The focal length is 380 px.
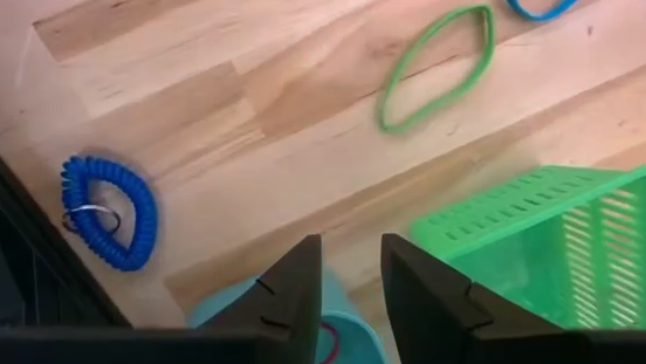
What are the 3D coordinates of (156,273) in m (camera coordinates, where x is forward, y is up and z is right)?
(0.204, -0.050, -0.091)

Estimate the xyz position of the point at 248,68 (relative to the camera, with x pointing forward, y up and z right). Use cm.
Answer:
(17.7, 5.3, -3.5)

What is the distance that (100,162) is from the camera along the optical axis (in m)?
0.174

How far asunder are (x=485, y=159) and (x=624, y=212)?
0.069 metres

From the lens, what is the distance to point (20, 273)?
16.0cm

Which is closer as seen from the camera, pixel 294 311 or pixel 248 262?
pixel 294 311

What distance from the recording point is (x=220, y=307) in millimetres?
191

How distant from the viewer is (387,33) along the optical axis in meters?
0.182

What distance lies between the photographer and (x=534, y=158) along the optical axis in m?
0.219

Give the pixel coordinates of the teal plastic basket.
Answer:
(345, 330)

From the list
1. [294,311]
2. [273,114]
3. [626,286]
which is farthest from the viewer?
[626,286]

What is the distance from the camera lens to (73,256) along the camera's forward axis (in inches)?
7.39

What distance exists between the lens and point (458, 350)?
0.206ft

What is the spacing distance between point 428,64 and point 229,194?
4.76 inches

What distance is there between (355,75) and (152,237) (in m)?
0.130

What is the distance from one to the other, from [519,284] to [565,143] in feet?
0.316

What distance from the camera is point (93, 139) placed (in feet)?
0.578

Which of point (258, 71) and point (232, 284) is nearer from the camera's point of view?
point (258, 71)
